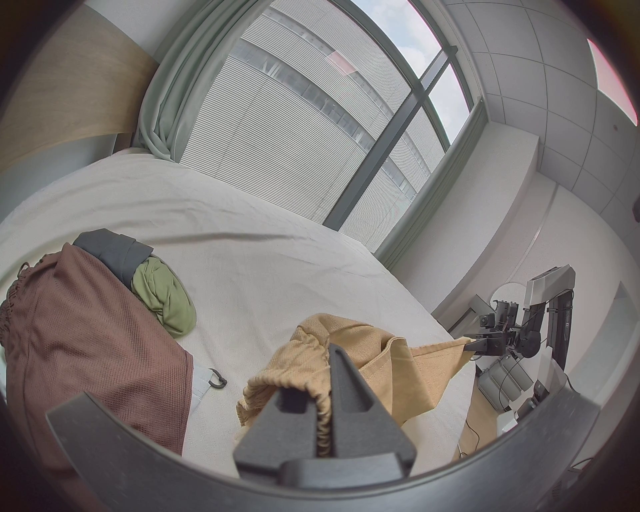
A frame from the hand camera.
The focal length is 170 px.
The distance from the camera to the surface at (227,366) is 211 mm.
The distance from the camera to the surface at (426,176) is 1691 mm.
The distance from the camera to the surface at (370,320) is 547 mm.
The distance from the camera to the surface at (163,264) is 236 mm.
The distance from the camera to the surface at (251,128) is 891 mm.
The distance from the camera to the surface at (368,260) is 1278 mm.
